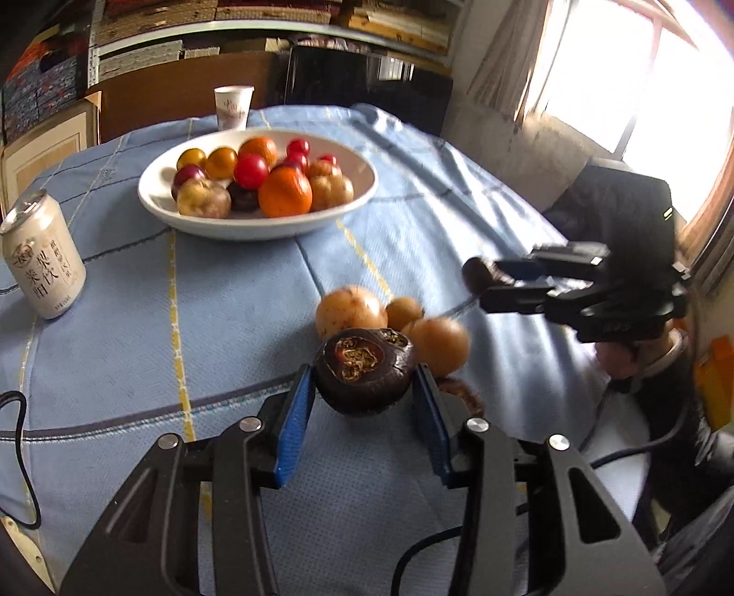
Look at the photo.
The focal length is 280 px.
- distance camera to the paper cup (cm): 36
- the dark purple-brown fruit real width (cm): 4
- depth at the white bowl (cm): 17
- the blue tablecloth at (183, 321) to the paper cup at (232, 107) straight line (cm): 42
